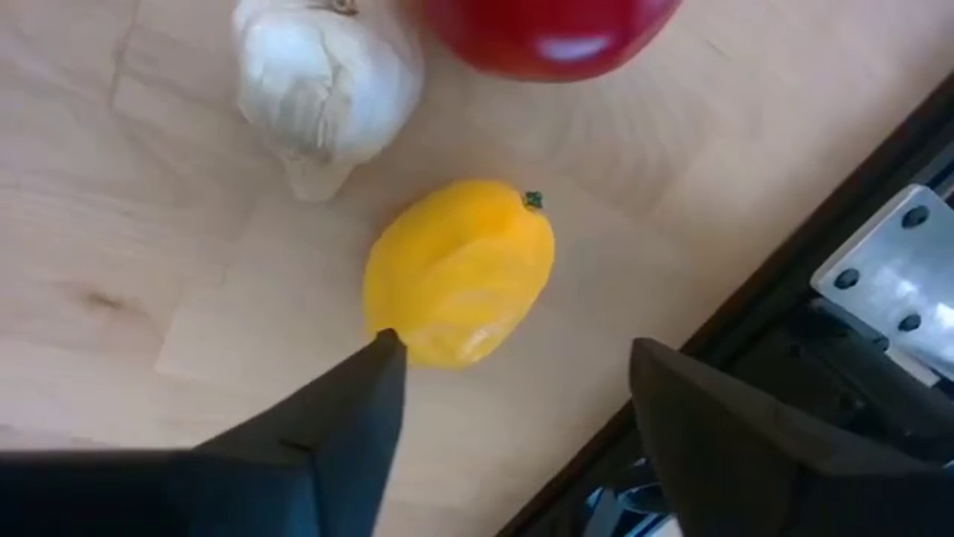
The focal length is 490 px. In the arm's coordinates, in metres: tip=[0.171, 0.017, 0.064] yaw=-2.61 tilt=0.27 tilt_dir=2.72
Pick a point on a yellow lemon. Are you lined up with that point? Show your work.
Yellow lemon: pixel (462, 254)
Going straight down, the gripper lands at: (498, 273)
Gap right in the picture ≈ -0.010 m
Gap up in the picture ≈ 0.006 m
Picture right, in the arm's axes = (cos(yaw), sin(yaw)) = (cos(-2.61), sin(-2.61)) = (-0.862, -0.507)
Picture up, in the arm's axes = (-sin(yaw), cos(yaw)) = (0.507, -0.862)
Move = gap right × picture right + gap up × picture up = -0.010 × (-0.862, -0.507) + 0.006 × (0.507, -0.862) = (0.012, 0.000) m
New position = tip + move = (0.171, 0.017) + (0.012, 0.000) = (0.183, 0.017) m
Length of the move = √(0.012² + 0.000²) = 0.012 m
Lined up (within 0.02 m)? 0.012 < 0.02, so yes
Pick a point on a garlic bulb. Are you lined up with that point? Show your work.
Garlic bulb: pixel (330, 51)
Going straight down, the gripper lands at: (498, 273)
Gap right in the picture ≈ -0.038 m
Gap up in the picture ≈ 0.058 m
Picture right, in the arm's axes = (cos(yaw), sin(yaw)) = (cos(-2.61), sin(-2.61)) = (-0.862, -0.507)
Picture up, in the arm's axes = (-sin(yaw), cos(yaw)) = (0.507, -0.862)
Move = gap right × picture right + gap up × picture up = -0.038 × (-0.862, -0.507) + 0.058 × (0.507, -0.862) = (0.062, -0.031) m
New position = tip + move = (0.171, 0.017) + (0.062, -0.031) = (0.233, -0.014) m
Length of the move = √(0.062² + (-0.031)²) = 0.069 m
Lined up (within 0.02 m)? 0.069 ≥ 0.02, so no
